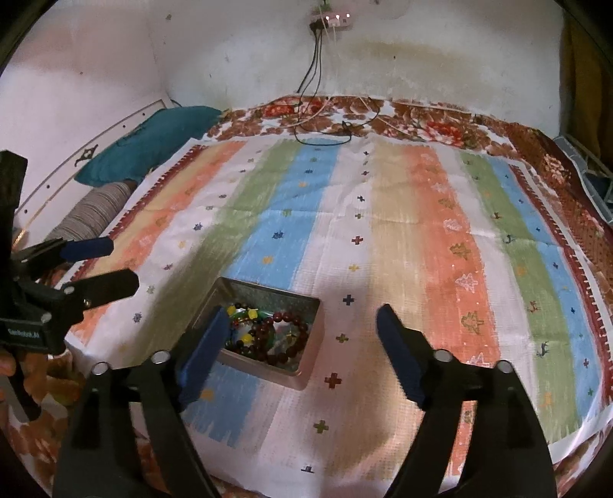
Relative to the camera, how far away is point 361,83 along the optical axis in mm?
791

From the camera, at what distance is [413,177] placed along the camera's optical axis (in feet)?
1.681

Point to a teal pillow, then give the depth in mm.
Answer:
[153, 141], 712 mm

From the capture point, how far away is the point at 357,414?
206 mm

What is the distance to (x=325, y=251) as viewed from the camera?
1.253 feet

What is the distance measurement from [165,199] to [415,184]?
661 millimetres

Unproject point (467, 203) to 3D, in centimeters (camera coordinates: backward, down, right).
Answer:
(-43.7, -10.7, 36.8)

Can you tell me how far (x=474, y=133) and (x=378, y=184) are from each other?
1.865ft

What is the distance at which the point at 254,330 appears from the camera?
0.289 metres

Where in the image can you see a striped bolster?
(91, 211)

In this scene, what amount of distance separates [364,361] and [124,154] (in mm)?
995

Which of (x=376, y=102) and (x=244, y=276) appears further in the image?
(x=376, y=102)

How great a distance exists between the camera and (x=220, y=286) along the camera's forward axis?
29.3cm

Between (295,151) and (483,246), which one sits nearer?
(483,246)

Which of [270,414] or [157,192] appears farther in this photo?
[157,192]

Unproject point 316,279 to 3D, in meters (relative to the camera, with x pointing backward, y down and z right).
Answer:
(-0.349, 0.043, 0.016)

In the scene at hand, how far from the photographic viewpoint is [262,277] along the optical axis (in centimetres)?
36.2

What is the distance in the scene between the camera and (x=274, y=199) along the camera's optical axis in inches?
19.93

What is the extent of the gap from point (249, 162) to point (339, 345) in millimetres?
570
